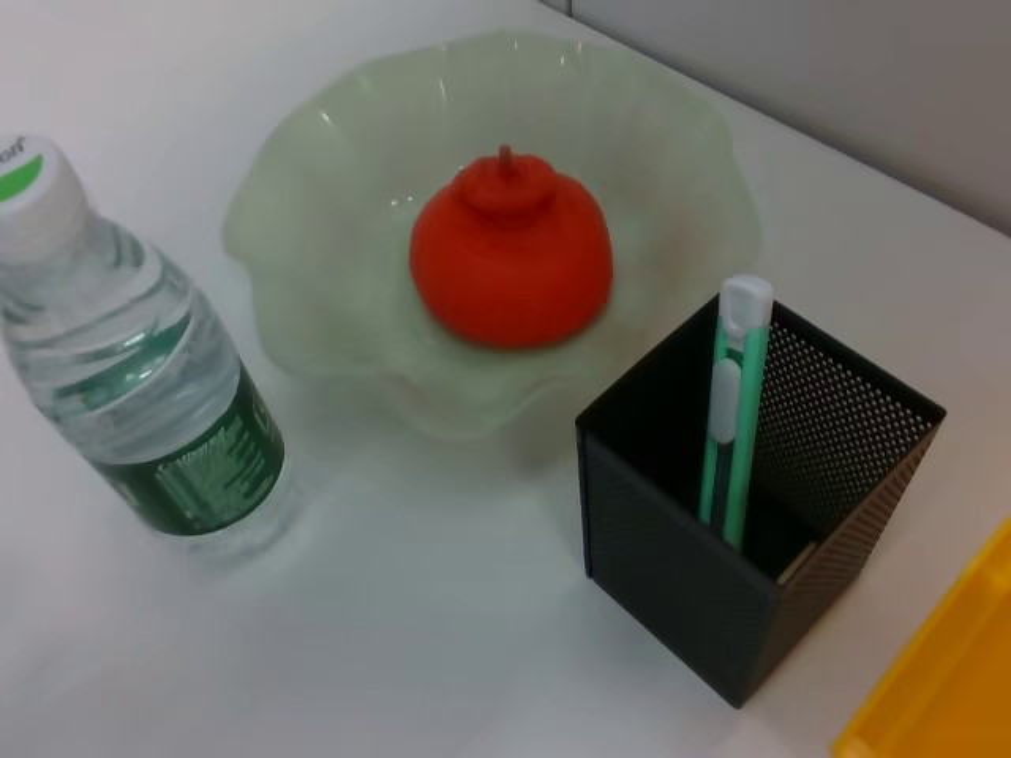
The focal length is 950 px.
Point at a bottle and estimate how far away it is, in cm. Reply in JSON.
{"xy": [136, 395], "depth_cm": 28.5}
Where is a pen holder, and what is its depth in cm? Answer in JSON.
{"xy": [760, 630], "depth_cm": 26.6}
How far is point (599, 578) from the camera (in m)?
0.349
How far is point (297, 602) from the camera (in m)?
0.361
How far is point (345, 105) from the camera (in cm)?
44.7
